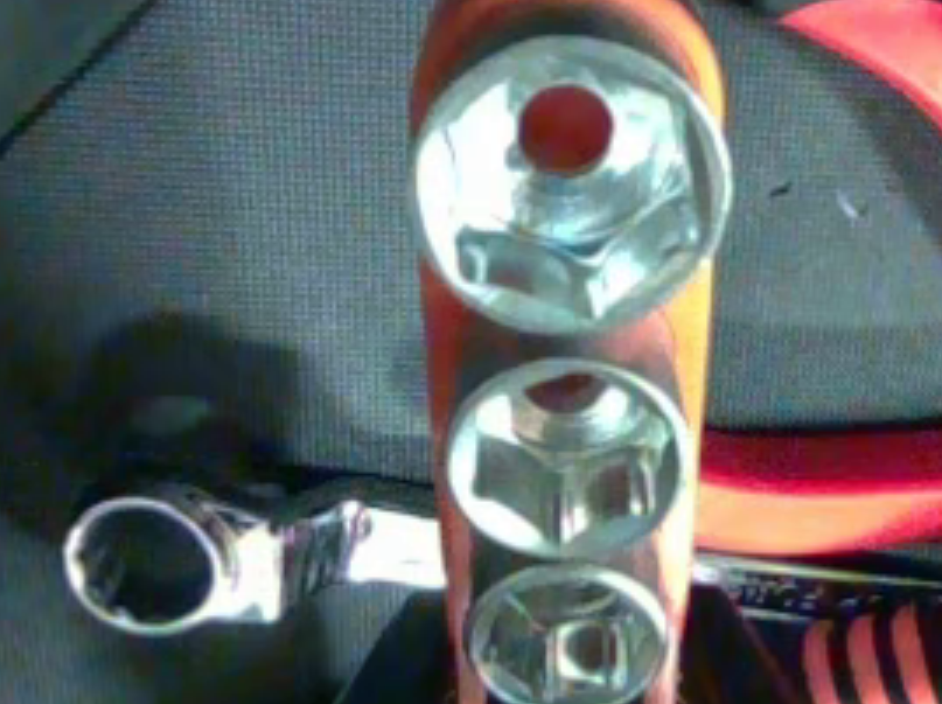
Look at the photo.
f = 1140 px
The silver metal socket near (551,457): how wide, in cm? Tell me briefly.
Measured across, the silver metal socket near (551,457) comes to 1.6 centimeters.
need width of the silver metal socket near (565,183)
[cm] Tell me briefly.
Measured across, the silver metal socket near (565,183) comes to 1.8 centimeters.
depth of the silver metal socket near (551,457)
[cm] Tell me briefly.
Looking through the camera, the silver metal socket near (551,457) is about 7.1 centimeters away.
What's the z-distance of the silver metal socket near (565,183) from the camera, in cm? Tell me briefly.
From the lens, the silver metal socket near (565,183) is about 6.5 centimeters away.
